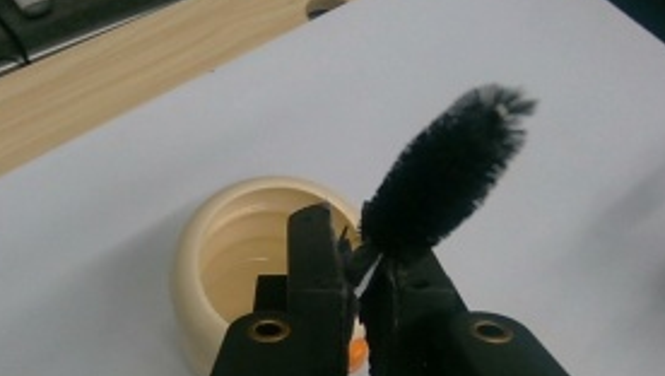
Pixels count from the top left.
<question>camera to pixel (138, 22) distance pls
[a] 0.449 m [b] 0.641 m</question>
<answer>[a]</answer>
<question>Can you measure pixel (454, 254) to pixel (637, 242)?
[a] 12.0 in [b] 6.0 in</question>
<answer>[b]</answer>
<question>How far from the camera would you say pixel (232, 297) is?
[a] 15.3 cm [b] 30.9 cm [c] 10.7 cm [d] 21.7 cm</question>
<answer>[b]</answer>
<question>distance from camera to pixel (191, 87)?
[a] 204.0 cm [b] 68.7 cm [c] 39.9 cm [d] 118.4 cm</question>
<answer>[c]</answer>
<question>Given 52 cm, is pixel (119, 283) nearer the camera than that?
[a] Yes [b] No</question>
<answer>[a]</answer>
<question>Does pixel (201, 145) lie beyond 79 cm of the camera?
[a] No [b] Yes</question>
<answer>[a]</answer>
